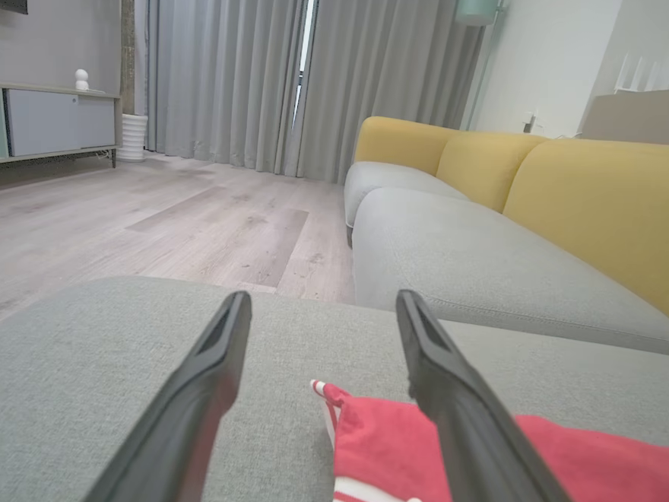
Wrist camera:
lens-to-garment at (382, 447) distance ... 19.5 cm
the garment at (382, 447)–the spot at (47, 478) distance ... 18.0 cm
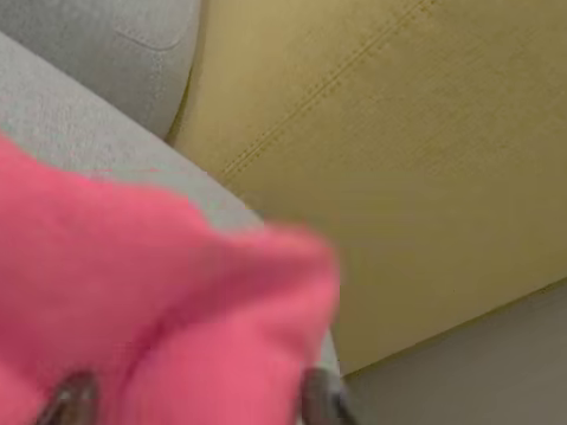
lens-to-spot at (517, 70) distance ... 37.3 cm
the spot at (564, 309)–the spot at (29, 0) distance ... 46.2 cm
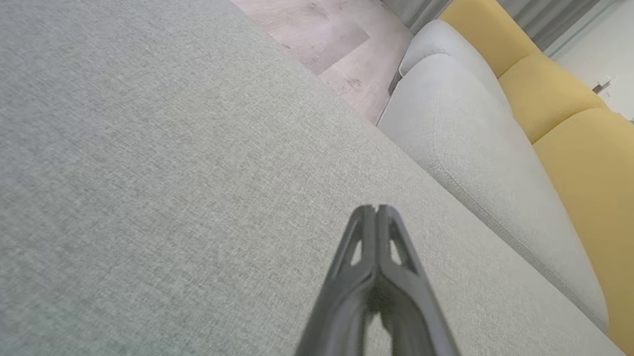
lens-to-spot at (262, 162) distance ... 24.2 cm
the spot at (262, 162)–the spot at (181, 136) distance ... 4.9 cm
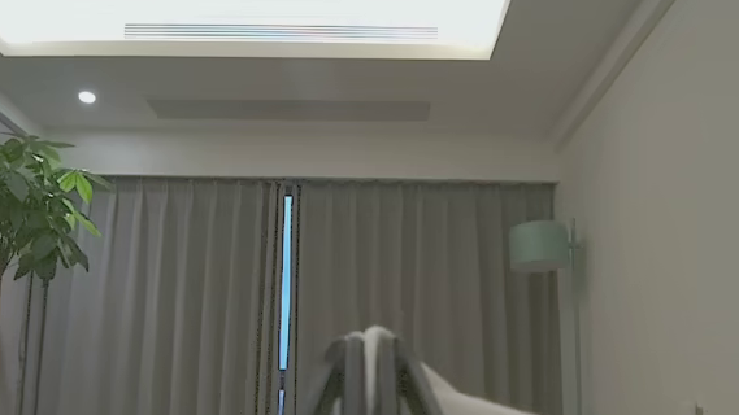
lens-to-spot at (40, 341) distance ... 336.0 cm
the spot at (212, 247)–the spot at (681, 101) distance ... 242.1 cm
